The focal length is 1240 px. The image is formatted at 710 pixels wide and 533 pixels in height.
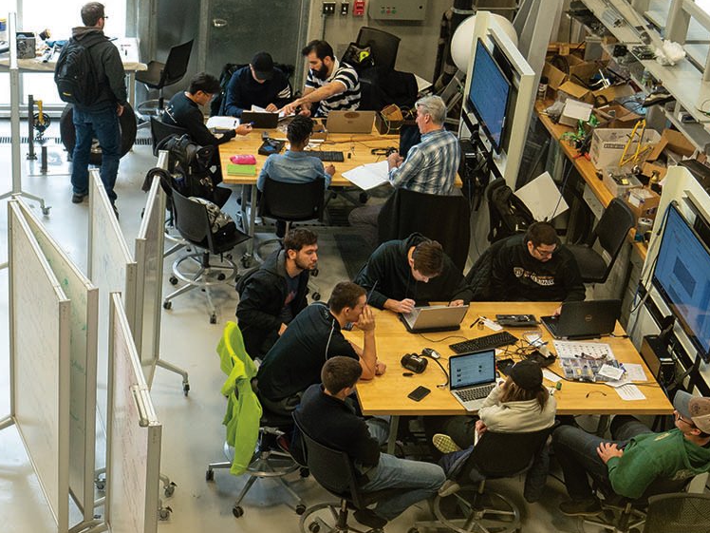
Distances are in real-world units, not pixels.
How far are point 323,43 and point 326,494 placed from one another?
159 inches

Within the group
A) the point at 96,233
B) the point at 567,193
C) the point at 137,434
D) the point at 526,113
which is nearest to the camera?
the point at 137,434

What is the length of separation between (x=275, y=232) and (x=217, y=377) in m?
1.89

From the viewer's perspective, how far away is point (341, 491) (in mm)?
5906

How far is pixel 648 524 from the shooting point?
5.73 m

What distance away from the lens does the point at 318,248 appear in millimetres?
8710

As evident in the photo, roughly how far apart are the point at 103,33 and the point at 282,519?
4220mm

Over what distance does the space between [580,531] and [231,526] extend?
5.90ft

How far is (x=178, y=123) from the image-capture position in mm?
8585

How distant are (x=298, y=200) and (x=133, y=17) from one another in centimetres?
323

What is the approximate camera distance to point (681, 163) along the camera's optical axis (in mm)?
7564

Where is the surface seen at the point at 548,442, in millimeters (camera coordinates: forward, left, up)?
(6389, -904, -857)

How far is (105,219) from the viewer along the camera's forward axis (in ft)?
20.0

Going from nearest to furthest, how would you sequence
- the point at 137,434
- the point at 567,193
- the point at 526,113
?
1. the point at 137,434
2. the point at 526,113
3. the point at 567,193

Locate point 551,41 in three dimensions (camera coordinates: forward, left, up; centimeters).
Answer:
(1070, -153, 182)

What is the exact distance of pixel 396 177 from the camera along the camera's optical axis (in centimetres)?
809

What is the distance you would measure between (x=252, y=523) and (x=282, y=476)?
408 millimetres

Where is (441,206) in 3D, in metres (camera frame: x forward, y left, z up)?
(7.71, -0.49, 0.35)

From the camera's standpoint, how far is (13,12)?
33.5 feet

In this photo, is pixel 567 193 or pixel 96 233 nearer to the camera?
pixel 96 233

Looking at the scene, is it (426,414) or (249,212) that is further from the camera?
(249,212)

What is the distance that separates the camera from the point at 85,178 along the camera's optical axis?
9378mm
